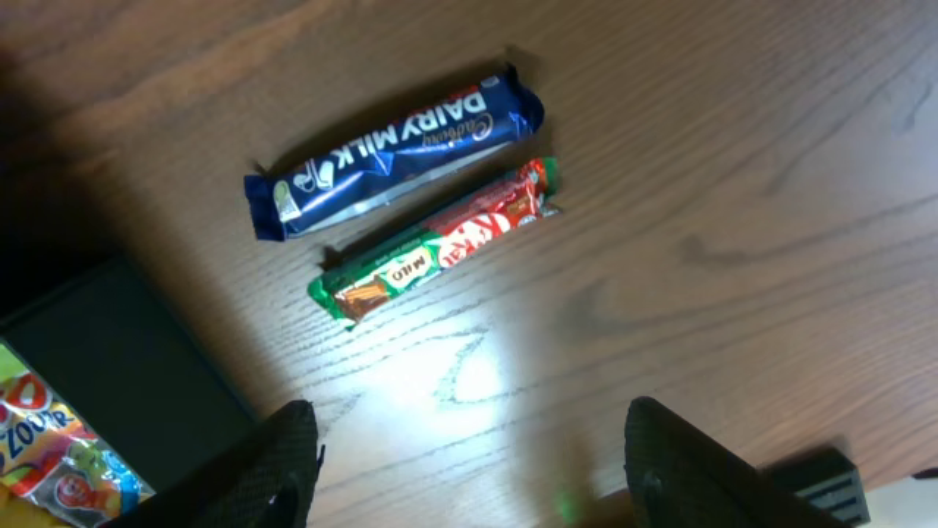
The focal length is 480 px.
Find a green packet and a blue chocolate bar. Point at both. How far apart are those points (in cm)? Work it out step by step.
Green packet: at (431, 247), depth ≈ 23.5 cm
Blue chocolate bar: at (415, 151), depth ≈ 21.5 cm
Offset in the image plane ≈ 4.3 cm
Depth offset = 23.5 − 21.5 = 2.0 cm
Distance = √(offset in the image plane² + depth offset²) = √(4.3² + 2.0²) = 4.7 cm
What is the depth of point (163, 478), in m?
0.22
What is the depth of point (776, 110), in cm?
24.6
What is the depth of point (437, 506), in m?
0.33
